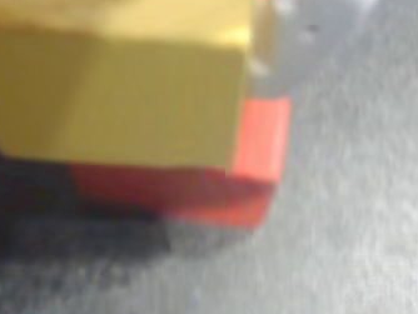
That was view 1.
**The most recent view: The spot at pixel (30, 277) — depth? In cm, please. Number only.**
9.1

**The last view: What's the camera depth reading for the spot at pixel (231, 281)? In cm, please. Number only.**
9.1

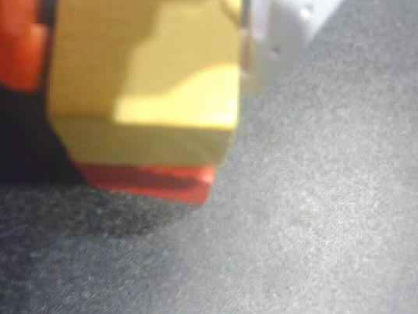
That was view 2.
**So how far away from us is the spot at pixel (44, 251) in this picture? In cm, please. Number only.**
9.7

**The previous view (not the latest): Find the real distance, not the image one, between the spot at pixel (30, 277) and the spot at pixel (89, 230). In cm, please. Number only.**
0.8

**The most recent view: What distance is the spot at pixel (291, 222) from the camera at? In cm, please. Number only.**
9.9

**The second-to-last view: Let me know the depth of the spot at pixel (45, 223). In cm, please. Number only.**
9.3

